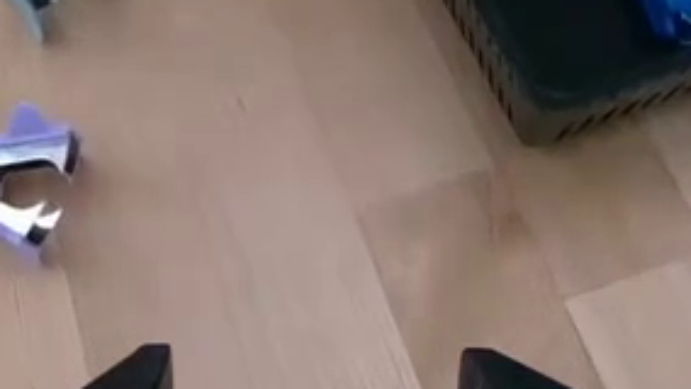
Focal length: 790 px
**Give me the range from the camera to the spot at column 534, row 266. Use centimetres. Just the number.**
24.4

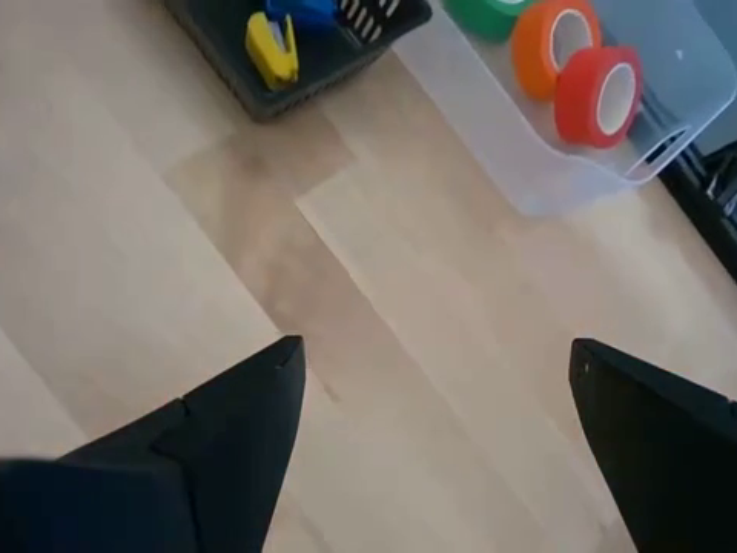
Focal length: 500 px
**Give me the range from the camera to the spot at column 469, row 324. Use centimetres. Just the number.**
28.8

